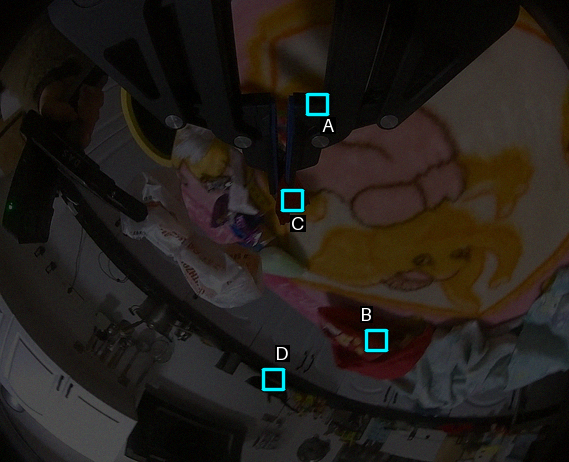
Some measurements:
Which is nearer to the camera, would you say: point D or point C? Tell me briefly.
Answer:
Point C is nearer the lens.
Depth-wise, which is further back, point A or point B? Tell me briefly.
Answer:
Point B is the more distant one.
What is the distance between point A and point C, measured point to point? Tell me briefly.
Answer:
I get 6.4 cm.
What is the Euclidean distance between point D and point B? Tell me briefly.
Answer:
Around 113.0 cm.
